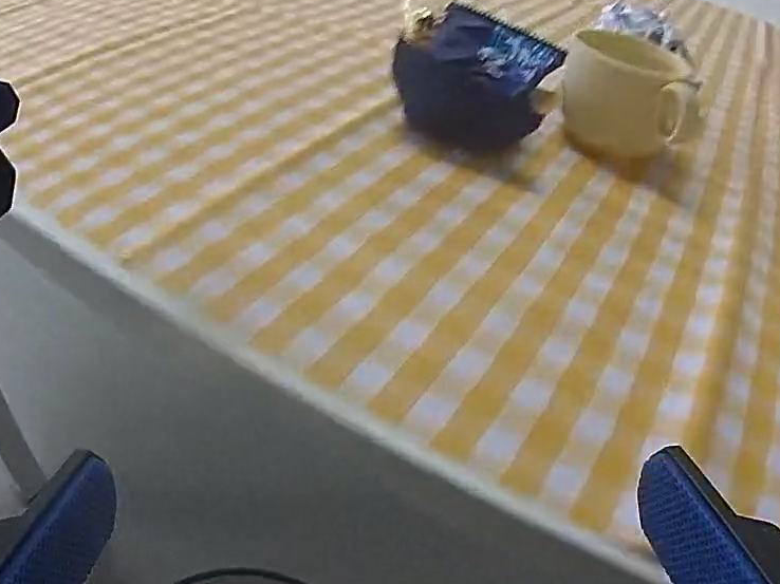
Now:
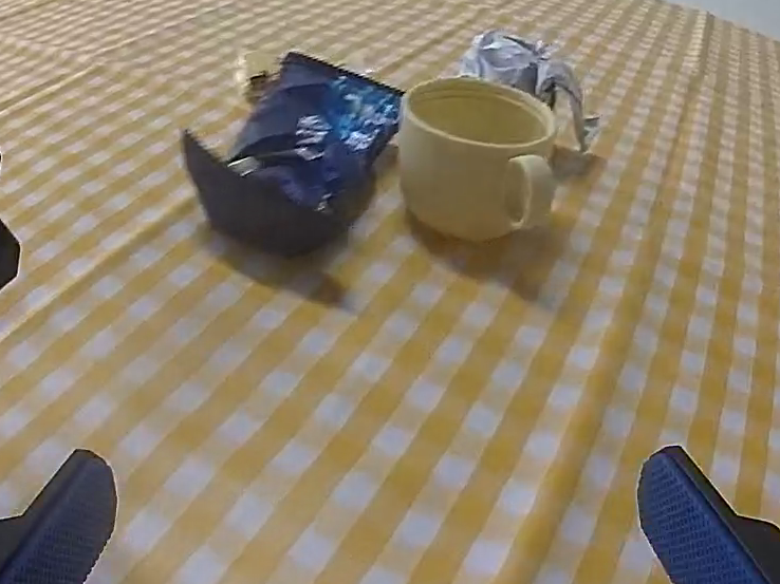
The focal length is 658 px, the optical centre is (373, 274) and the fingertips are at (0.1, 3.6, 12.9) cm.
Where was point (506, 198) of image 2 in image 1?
[658, 119]
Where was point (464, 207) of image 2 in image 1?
[625, 124]
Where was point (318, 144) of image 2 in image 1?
[501, 67]
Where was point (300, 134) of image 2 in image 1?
[483, 59]
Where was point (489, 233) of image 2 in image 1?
[637, 151]
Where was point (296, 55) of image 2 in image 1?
[456, 6]
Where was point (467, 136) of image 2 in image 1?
[632, 64]
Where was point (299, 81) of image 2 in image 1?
[468, 23]
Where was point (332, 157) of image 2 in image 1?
[515, 77]
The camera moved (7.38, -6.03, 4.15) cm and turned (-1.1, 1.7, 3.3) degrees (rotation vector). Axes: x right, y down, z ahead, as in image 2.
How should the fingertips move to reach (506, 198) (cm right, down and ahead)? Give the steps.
Match in image 1: (658, 119)
Lens distortion: too large to triangulate
Estimated depth ≈ 26.0 cm
Right of the camera = (x − centre x) × depth ÷ focal length = (506 − 373) × 26.0 ÷ 658 = 5.3 cm
Down from the camera = (y − centre y) × depth ÷ focal length = (198 − 274) × 26.0 ÷ 658 = -3.0 cm
Offset = (right, down, depth) − fingertips = (5.3, -3.0, 26.0) − (0.1, 3.6, 12.9) = (5.2, -6.6, 13.1) cm
Between the fingers? no
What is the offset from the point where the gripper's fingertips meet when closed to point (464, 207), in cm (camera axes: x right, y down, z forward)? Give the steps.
Match in image 1: (625, 124)
Lens distortion: too large to triangulate
Estimated depth ≈ 27.0 cm
Right of the camera = (x − centre x) × depth ÷ focal length = (464 − 373) × 27.0 ÷ 658 = 3.7 cm
Down from the camera = (y − centre y) × depth ÷ focal length = (207 − 274) × 27.0 ÷ 658 = -2.7 cm
Offset = (right, down, depth) − fingertips = (3.7, -2.7, 27.0) − (0.1, 3.6, 12.9) = (3.6, -6.3, 14.1) cm
Between the fingers? no
